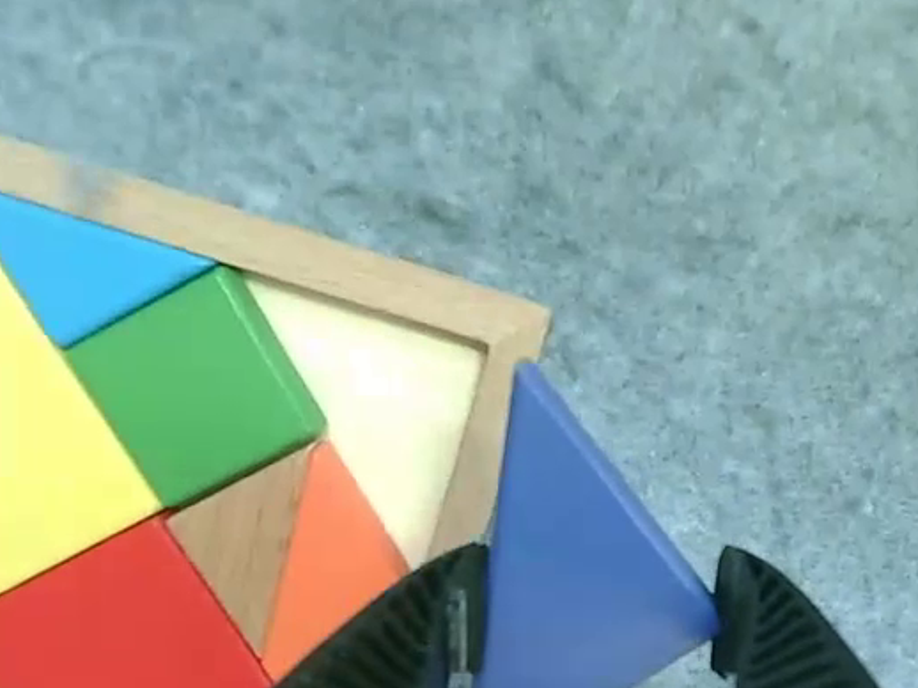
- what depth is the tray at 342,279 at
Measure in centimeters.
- Somewhere near 15.0 centimeters.
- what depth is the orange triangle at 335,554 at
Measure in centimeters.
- Somewhere near 16.1 centimeters.
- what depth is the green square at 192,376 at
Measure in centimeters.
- Somewhere near 15.2 centimeters.
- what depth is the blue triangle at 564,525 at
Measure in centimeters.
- Somewhere near 10.7 centimeters.
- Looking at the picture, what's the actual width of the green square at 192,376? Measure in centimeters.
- It's about 3.6 centimeters across.
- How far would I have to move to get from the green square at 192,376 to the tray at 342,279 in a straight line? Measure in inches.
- ~1.3 inches
